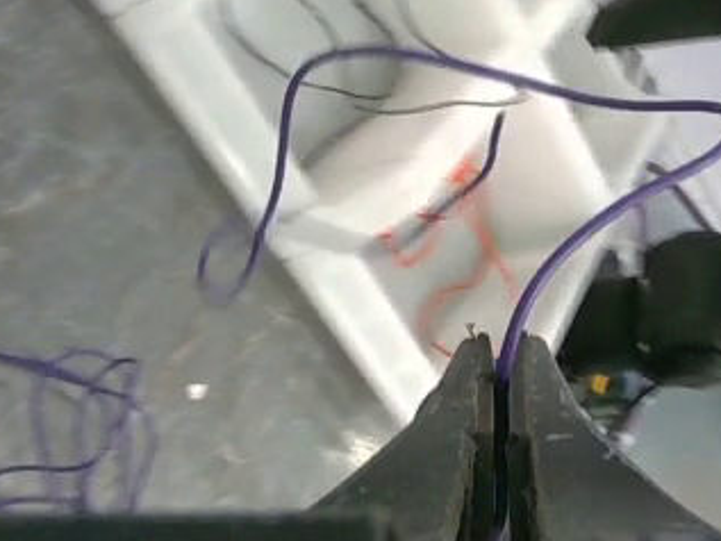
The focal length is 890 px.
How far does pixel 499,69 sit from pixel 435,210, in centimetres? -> Approximately 9.5cm.
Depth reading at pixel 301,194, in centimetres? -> Approximately 39.3cm.
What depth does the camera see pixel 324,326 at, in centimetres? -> Approximately 45.1cm.
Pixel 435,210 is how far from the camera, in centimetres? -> Approximately 51.8cm.
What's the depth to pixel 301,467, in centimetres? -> Approximately 42.8cm.
